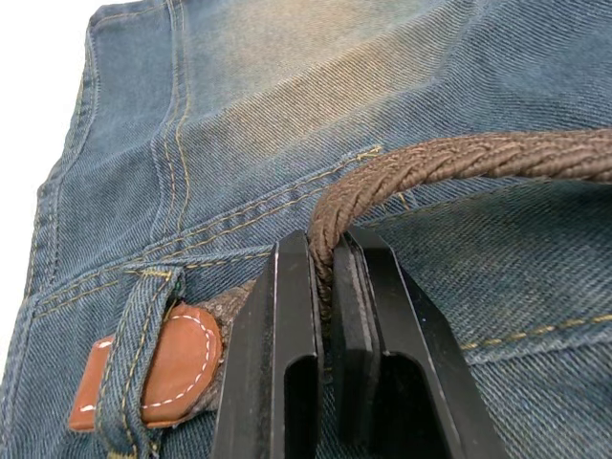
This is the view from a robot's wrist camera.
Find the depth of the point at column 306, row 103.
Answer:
Roughly 14.3 cm from the viewpoint.
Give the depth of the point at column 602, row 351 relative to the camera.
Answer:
Depth: 7.3 cm.
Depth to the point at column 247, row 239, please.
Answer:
Maybe 11.7 cm.
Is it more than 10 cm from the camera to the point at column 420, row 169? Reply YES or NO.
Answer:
NO
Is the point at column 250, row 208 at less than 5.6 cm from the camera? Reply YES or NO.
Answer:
NO
